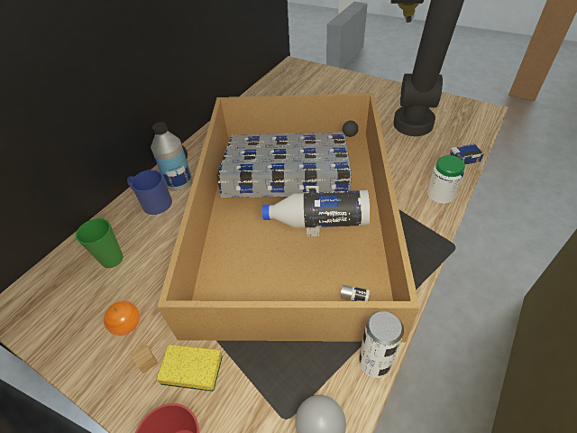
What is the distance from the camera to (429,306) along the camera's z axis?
1.573 m

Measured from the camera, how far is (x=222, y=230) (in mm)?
855

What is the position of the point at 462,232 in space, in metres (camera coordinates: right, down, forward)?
(0.814, 0.074, 1.814)

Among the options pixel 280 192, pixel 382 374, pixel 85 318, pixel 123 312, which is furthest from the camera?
pixel 280 192

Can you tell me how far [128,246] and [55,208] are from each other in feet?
0.546

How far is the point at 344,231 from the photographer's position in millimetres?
835

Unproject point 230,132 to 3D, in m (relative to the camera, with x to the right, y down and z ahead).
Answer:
(-0.160, -0.232, 1.069)

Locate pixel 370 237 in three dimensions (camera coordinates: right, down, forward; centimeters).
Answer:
(17.4, 4.5, 81.9)

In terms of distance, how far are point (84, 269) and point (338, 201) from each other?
543 millimetres

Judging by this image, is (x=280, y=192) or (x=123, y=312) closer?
(x=123, y=312)

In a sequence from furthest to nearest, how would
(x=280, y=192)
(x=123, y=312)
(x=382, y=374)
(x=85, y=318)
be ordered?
(x=280, y=192)
(x=85, y=318)
(x=123, y=312)
(x=382, y=374)

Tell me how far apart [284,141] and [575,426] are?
0.839m

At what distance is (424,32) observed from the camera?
2.732ft

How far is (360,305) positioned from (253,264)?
27.3 cm

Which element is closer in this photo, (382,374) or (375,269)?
(382,374)

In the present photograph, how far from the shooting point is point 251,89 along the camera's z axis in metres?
1.250

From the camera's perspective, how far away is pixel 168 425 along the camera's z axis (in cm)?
57.1

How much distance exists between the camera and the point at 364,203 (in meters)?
0.702

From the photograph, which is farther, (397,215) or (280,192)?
(280,192)

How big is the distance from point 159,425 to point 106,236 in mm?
360

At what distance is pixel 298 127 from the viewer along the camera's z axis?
105.1 centimetres

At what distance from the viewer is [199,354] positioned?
2.121ft

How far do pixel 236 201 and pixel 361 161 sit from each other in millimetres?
331
